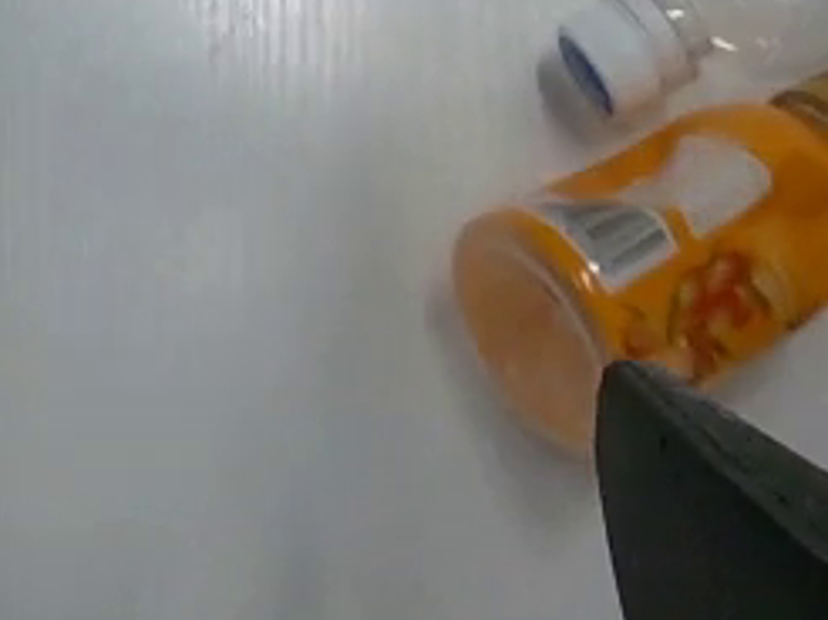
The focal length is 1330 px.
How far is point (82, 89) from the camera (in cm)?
34.5
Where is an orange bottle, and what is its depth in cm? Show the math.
Pixel: (678, 257)
Edges: (646, 143), (761, 349)
Apparent size = sqrt((761 - 646)^2 + (349 - 143)^2) = 236 px
Physical size ≈ 5.4 cm
Distance from the camera = focal length * physical size / apparent size = 1330 * 5.4 / 236 = 30.4 cm
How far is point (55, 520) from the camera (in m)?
0.330
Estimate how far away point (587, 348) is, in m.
0.287
